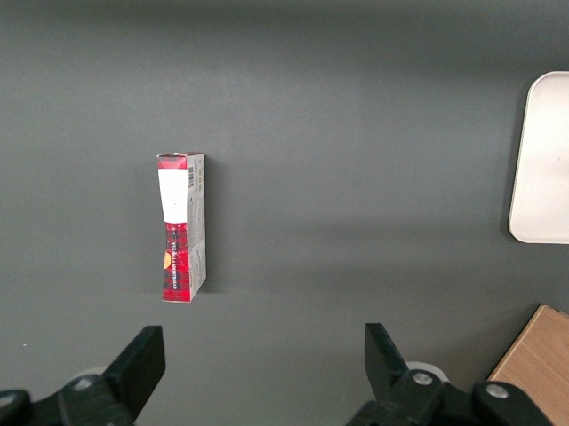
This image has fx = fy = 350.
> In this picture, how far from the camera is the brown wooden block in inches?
Estimated at 21.2 in.
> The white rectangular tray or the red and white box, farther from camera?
Looks like the white rectangular tray.
